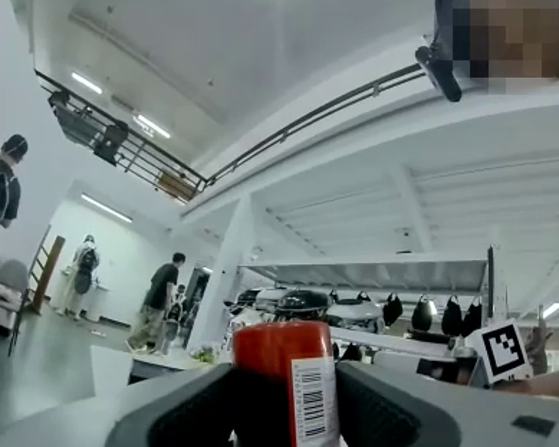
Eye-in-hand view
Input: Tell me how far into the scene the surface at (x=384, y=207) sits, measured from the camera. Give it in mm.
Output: about 2305mm
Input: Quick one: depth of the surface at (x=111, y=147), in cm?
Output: about 374.0cm
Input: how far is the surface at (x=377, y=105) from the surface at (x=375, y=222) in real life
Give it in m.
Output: about 1.505m
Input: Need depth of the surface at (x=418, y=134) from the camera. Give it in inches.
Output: about 47.1in
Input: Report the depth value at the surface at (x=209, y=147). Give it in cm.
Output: about 672.3cm
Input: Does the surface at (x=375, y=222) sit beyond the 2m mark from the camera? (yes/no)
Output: yes
